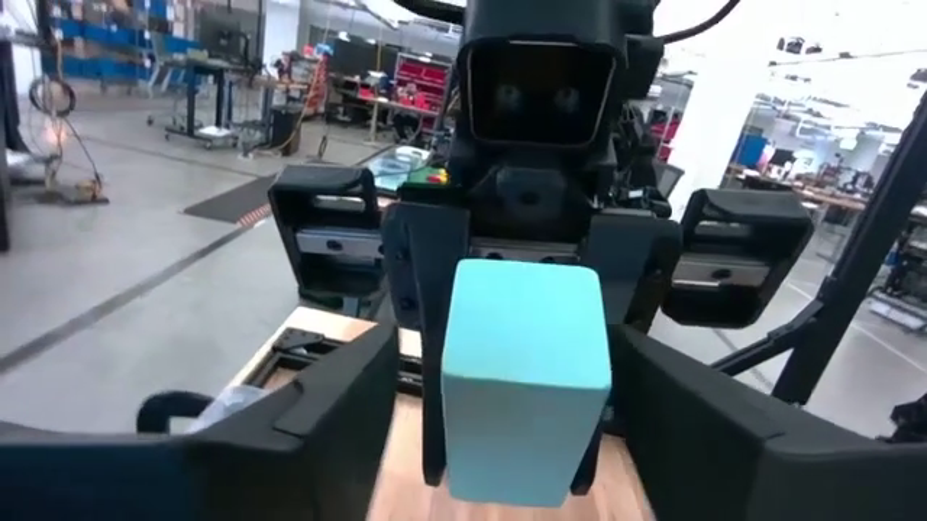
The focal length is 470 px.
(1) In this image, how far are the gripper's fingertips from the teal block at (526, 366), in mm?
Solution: 19mm
